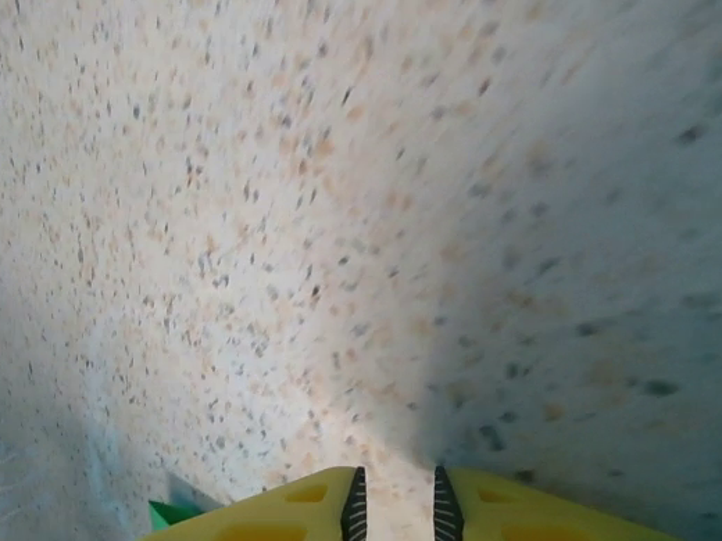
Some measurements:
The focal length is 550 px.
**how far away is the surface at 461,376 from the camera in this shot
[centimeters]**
Roughly 9.0 centimeters.

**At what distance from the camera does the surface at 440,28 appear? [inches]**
3.3 inches, roughly.

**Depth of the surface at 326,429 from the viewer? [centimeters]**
Depth: 11.5 centimeters.

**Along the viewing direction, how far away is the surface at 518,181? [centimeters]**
7.8 centimeters or so.

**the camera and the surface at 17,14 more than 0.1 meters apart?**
Yes

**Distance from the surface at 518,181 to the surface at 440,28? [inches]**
About 1.1 inches, straight-line.

